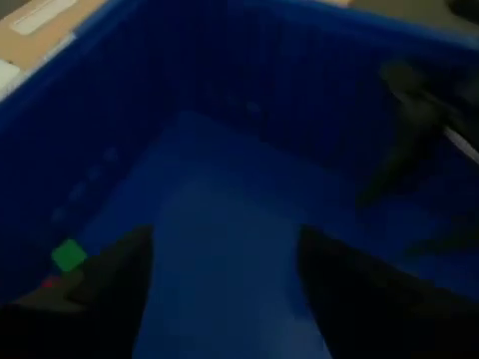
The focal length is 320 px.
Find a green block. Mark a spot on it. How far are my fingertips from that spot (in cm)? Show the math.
Where the fingertips would meet: pixel (228, 239), depth ≈ 11.0 cm
Green block: pixel (68, 255), depth ≈ 36.6 cm
Ahead = object depth - fingertip depth = 36.6 - 11.0 = 25.6 cm
Right of the fingertips ≈ -15.8 cm
Down from the fingertips ≈ 6.4 cm
Straight-line distance = √(ahead² + right² + down²) = √(25.6² + (-15.8)² + 6.4²) = 30.8 cm
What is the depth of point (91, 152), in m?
0.368
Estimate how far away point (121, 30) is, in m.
0.325
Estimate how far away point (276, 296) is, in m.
0.357
